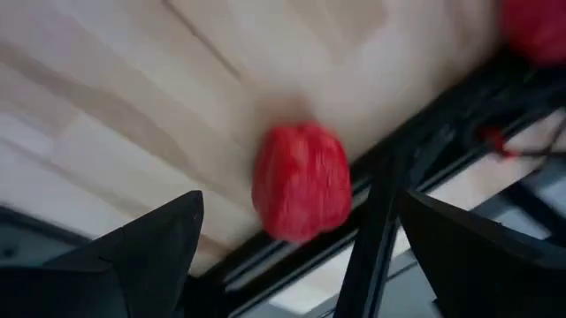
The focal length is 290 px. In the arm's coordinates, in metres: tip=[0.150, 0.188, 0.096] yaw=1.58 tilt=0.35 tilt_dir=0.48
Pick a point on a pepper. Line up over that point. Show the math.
Pepper: pixel (301, 180)
Going straight down, the gripper lands at: (271, 86)
Offset right in the image ≈ 0.013 m
Offset up in the image ≈ -0.046 m
Image right, in the arm's axes = (cos(yaw), sin(yaw)) = (cos(1.58), sin(1.58)) = (-0.009, 1.000)
Image up, in the arm's axes = (-sin(yaw), cos(yaw)) = (-1.000, -0.009)
Move = offset right × image right + offset up × image up = 0.013 × (-0.009, 1.000) + (-0.046) × (-1.000, -0.009) = (0.046, 0.013) m
New position = tip + move = (0.150, 0.188) + (0.046, 0.013) = (0.196, 0.201) m
Length of the move = √(0.046² + 0.013²) = 0.048 m
Already lined up (within 0.02 m)? 0.048 ≥ 0.02, so no
